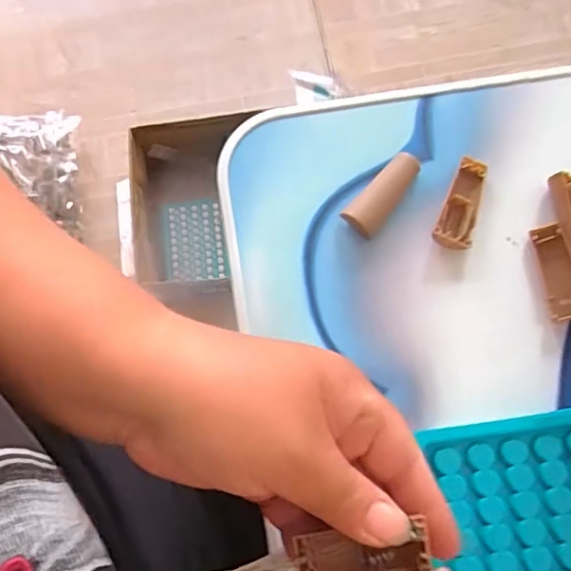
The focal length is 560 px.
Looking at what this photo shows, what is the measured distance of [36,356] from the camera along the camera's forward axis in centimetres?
19.7

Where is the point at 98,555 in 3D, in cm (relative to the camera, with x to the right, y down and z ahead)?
(-6.5, 9.3, 19.3)

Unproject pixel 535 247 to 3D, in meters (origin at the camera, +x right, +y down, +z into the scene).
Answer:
(0.132, -0.020, 0.294)

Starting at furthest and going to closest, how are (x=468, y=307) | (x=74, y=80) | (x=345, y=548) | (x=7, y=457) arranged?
1. (x=74, y=80)
2. (x=468, y=307)
3. (x=345, y=548)
4. (x=7, y=457)

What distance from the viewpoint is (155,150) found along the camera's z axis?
791mm

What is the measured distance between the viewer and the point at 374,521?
200mm

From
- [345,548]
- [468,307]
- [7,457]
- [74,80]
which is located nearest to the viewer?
[7,457]

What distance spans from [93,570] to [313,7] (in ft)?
3.221

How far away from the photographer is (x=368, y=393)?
0.210 meters

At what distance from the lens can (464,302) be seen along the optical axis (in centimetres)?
28.8

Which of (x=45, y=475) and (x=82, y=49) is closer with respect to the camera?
(x=45, y=475)

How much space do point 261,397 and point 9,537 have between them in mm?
84

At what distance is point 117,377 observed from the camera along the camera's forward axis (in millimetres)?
188

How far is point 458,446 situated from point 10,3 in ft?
3.436

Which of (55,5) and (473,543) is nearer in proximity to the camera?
(473,543)

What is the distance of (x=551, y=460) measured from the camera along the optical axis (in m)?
0.257

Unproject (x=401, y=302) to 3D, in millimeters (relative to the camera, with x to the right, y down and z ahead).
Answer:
(59, 8, 284)

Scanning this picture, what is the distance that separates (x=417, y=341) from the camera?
280mm

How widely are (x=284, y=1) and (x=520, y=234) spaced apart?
2.736 ft

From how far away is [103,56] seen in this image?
36.57 inches

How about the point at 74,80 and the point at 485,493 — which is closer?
the point at 485,493

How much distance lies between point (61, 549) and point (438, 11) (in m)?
0.996

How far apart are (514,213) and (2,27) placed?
39.12 inches
